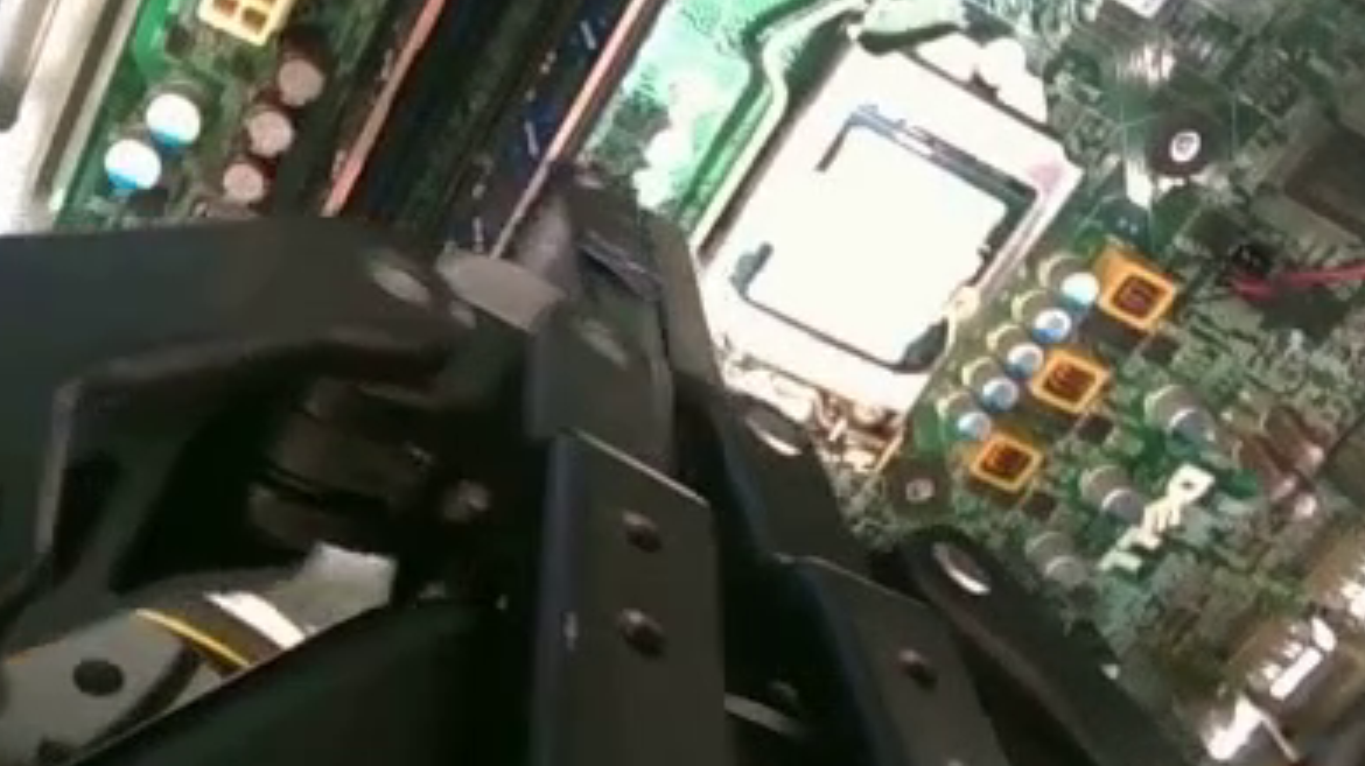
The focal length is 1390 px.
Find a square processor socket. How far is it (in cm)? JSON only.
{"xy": [901, 190], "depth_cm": 21.8}
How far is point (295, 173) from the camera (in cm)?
20.5
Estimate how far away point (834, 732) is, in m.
0.09
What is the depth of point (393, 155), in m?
0.20
